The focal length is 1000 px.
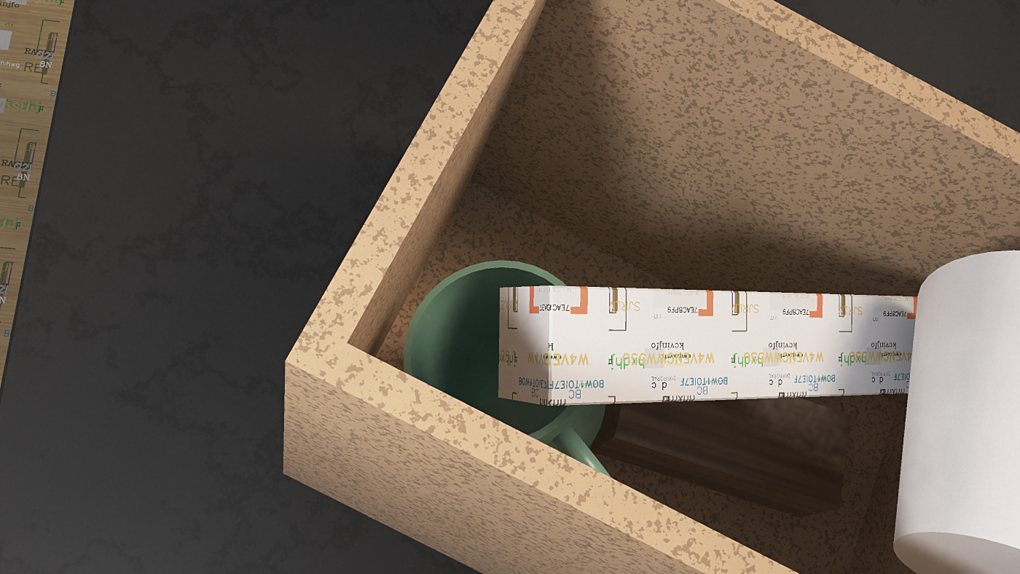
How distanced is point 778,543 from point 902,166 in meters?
0.227

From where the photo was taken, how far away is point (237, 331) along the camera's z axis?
19.84 inches

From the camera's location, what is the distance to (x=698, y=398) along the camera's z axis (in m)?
0.364

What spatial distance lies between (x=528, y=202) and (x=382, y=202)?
0.249 meters

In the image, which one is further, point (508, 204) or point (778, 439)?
point (508, 204)

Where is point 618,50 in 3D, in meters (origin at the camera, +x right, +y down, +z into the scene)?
(0.044, -0.096, 0.404)

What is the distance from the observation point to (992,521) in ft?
1.055

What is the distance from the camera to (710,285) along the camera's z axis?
542 millimetres

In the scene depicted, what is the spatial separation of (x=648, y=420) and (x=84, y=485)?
269 millimetres

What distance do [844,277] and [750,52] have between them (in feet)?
0.498

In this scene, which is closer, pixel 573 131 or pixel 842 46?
pixel 842 46

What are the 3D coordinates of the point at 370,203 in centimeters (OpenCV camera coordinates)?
(-7.6, -4.5, 54.2)

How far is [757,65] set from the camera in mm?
378

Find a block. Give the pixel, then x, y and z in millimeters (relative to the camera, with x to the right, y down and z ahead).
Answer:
(737, 447), at (113, 80, 495)

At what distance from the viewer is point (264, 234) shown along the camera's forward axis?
523 millimetres

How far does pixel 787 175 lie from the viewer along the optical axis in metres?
0.429

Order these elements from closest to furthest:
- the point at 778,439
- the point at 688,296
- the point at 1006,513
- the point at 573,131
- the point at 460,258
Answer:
the point at 1006,513 → the point at 688,296 → the point at 573,131 → the point at 778,439 → the point at 460,258

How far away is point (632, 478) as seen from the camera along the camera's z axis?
520mm
